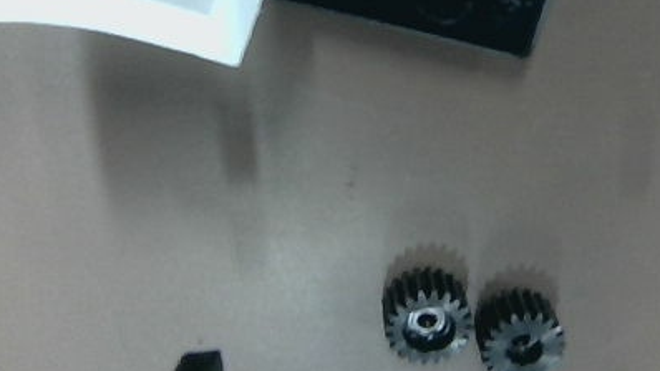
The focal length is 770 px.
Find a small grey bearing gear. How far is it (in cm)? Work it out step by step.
Location: (428, 320)
Edge pixels: (411, 270), (440, 360)
Span in the image = sqrt((440 - 411)**2 + (360 - 270)**2) = 95 px
Physical span ~ 2.5 cm
Distance from the camera = focal length * physical span / span in the image = 770 * 2.5 / 95 = 20.3 cm
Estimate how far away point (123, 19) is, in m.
0.129
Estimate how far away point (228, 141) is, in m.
0.177
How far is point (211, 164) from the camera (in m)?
0.179
